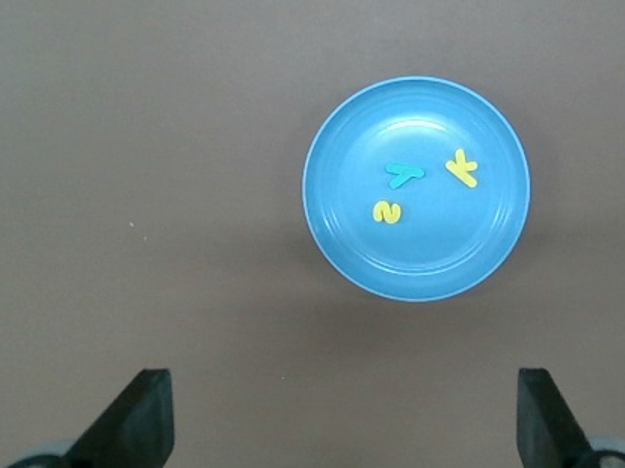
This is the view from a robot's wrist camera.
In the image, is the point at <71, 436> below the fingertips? Yes.
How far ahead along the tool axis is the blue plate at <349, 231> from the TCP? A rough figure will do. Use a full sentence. Along the gripper's pointing direction, the blue plate at <349, 231> lies ahead of the fingertips by 36 centimetres.
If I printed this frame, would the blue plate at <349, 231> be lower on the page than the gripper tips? No.
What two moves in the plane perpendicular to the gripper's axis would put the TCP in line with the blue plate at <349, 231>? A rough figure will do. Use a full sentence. The alignment correction needed for the blue plate at <349, 231> in gripper coordinates is 2 centimetres left and 3 centimetres down.
